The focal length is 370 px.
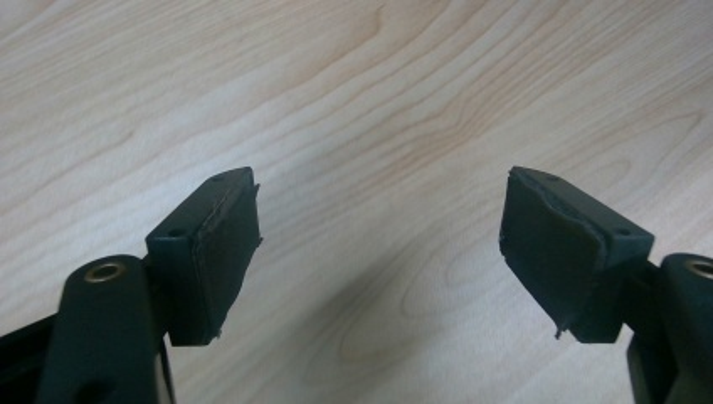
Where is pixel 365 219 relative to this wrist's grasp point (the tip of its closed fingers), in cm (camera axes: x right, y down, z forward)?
(-0.1, 1.2, 4.7)

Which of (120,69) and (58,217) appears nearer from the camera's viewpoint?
(58,217)

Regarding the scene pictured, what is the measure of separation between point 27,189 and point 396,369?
170 millimetres

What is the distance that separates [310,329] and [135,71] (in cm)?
14.4

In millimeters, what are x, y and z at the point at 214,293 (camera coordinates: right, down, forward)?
(-31, 20, 80)

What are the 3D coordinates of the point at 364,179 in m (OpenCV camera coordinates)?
(0.003, -0.010, 0.160)

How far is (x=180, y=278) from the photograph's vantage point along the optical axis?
7.4cm

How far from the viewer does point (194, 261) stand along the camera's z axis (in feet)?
0.239

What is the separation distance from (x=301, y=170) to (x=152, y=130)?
0.070 metres

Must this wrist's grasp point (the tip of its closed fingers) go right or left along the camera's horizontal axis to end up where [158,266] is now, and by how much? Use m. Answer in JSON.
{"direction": "left", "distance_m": 0.044}

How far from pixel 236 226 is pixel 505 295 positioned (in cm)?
11.1

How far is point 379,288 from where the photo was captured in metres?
0.147

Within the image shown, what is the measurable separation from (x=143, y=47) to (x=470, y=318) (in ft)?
0.635

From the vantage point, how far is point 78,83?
0.553 ft

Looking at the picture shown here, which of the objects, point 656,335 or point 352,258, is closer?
point 656,335

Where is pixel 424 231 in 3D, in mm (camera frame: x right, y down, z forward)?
(29, 12, 154)

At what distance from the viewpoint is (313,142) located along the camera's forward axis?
0.539ft

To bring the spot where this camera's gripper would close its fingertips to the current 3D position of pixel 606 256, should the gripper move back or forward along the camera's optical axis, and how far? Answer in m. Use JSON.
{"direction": "back", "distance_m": 0.037}

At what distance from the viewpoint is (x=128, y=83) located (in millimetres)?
170

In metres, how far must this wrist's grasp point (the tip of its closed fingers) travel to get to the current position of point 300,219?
0.056

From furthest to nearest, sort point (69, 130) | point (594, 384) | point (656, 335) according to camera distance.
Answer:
point (69, 130) → point (594, 384) → point (656, 335)

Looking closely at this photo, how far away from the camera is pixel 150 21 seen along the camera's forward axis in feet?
0.590

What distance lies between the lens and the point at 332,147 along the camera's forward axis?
164mm

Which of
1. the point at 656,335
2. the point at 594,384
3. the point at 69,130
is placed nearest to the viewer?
the point at 656,335

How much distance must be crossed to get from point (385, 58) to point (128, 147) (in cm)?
12.5

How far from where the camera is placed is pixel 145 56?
174 mm
